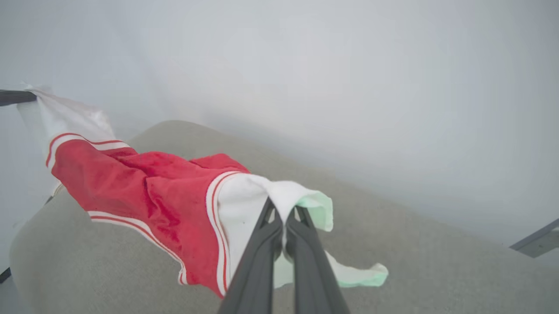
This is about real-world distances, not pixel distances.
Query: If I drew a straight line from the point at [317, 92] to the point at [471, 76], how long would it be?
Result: ~268mm
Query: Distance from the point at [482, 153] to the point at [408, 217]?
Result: ~188mm
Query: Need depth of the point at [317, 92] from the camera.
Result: ~492mm
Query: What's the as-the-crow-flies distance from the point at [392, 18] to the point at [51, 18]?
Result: ~988mm
